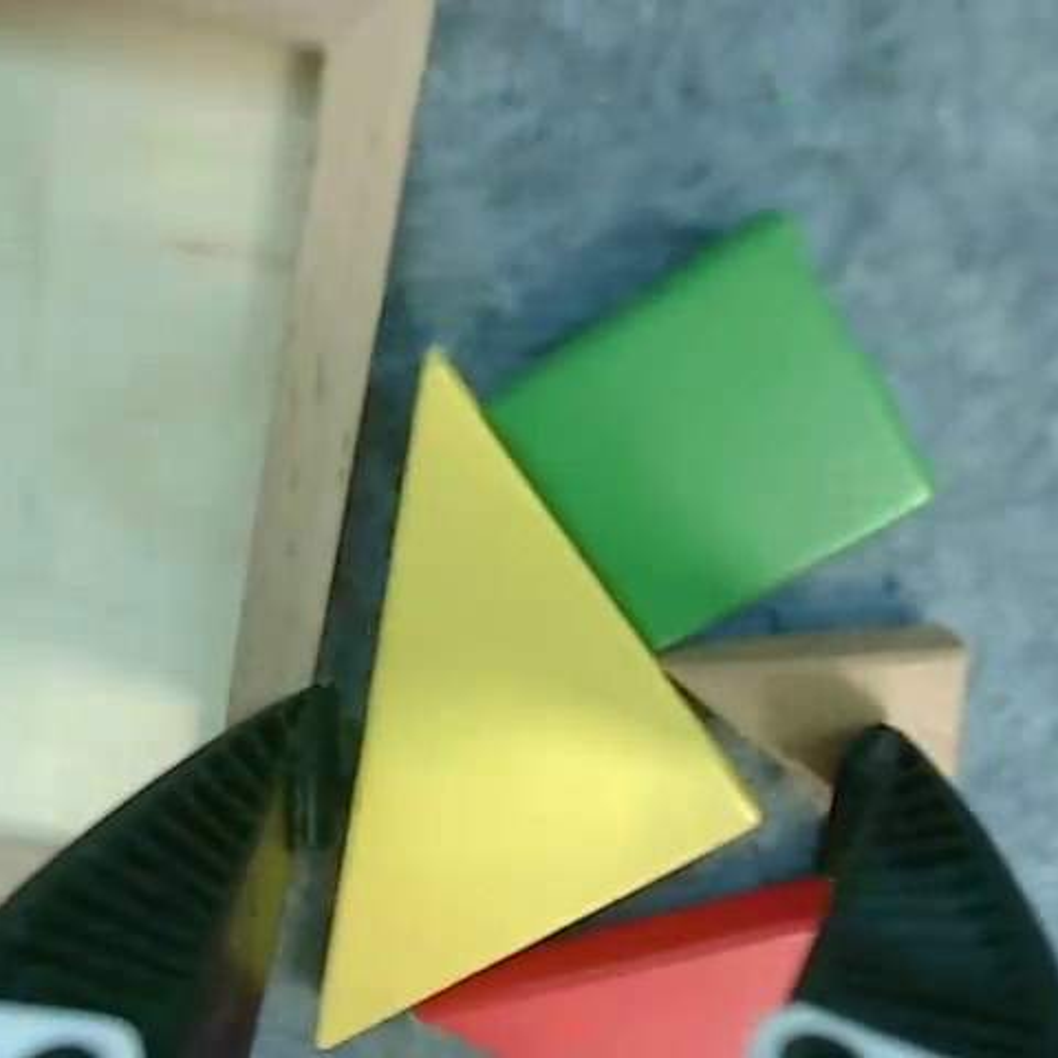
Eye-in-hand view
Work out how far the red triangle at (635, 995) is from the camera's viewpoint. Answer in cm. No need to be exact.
13 centimetres.
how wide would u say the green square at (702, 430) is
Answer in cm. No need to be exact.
3 centimetres.
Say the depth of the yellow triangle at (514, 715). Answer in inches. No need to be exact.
5 inches.
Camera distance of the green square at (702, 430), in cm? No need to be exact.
10 centimetres.
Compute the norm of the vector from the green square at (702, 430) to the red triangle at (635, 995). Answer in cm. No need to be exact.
7 centimetres.
